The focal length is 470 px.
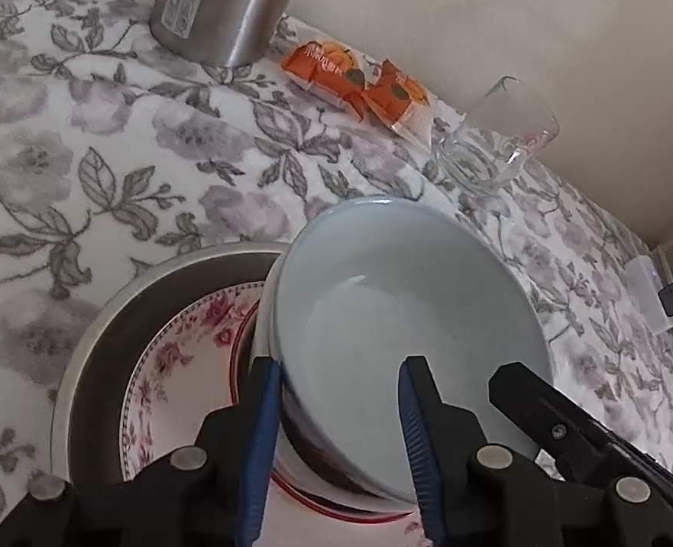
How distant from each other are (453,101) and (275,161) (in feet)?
1.155

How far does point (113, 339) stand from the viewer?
19.4 cm

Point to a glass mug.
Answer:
(498,144)

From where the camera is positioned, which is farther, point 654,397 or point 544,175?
point 544,175

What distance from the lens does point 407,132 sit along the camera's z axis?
0.452 meters

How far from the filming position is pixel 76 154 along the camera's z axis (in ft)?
0.944

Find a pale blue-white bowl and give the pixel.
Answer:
(406, 321)

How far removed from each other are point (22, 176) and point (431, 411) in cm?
29.9

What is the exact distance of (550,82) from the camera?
0.555 m

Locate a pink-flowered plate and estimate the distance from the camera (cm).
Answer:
(192, 374), 22.5 cm

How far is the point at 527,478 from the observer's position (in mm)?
71

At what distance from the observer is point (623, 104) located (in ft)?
1.808

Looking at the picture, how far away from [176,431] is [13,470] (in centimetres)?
9.5

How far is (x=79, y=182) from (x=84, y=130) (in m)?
0.049

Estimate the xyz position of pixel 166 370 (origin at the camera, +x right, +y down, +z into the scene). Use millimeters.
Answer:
(-82, 48, 213)

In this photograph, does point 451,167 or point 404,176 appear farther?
point 451,167

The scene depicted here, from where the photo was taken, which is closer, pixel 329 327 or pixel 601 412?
pixel 329 327

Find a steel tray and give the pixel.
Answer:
[92, 374]

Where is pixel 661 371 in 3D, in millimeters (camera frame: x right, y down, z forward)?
(439, 139, 514)

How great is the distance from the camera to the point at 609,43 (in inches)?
19.20

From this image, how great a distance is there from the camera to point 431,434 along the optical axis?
9.0 cm
